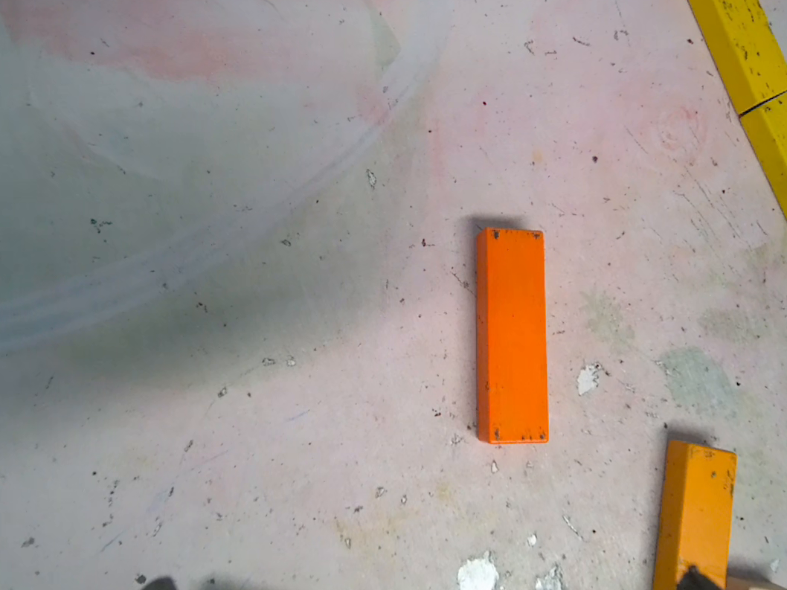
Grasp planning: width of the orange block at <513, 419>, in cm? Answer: The orange block at <513, 419>: about 3.1 centimetres.
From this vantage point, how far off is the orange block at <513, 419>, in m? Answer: The camera is 0.215 metres from the orange block at <513, 419>.
